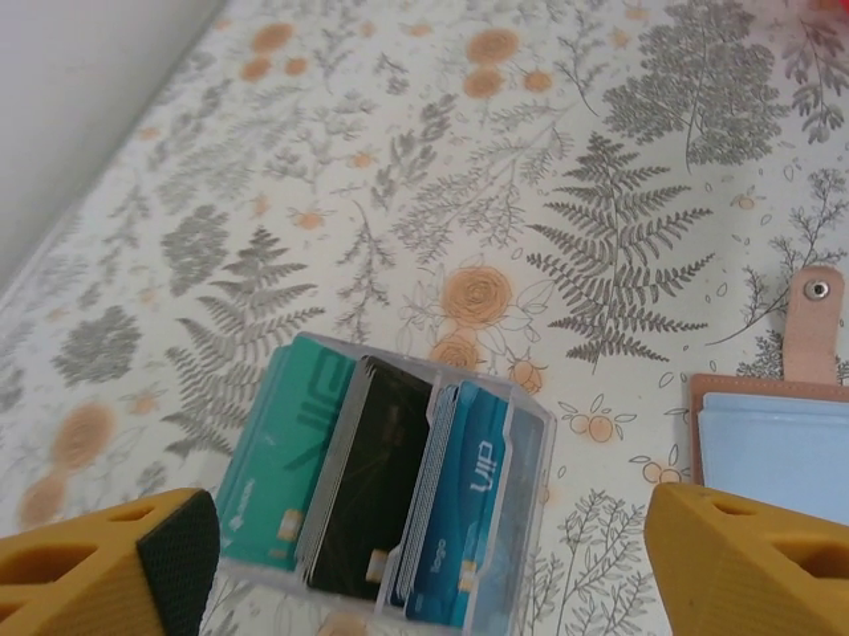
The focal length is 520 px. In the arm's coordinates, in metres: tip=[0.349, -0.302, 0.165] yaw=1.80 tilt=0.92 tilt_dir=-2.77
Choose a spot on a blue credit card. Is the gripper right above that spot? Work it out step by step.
Blue credit card: pixel (453, 557)
Going straight down, the gripper lands at: (496, 547)
Offset right in the image ~ -0.017 m
Offset up in the image ~ -0.004 m
Image right, in the arm's axes = (cos(yaw), sin(yaw)) = (cos(1.80), sin(1.80)) = (-0.227, 0.974)
Image up, in the arm's axes = (-sin(yaw), cos(yaw)) = (-0.974, -0.227)
Move = offset right * image right + offset up * image up = -0.017 * (-0.227, 0.974) + (-0.004) * (-0.974, -0.227) = (0.008, -0.016) m
Goal = tip + move = (0.349, -0.302) + (0.008, -0.016) = (0.357, -0.318) m
Distance to move = sqrt(0.008**2 + (-0.016)**2) = 0.018 m
Lined up (within 0.02 m)? 0.018 < 0.02, so yes
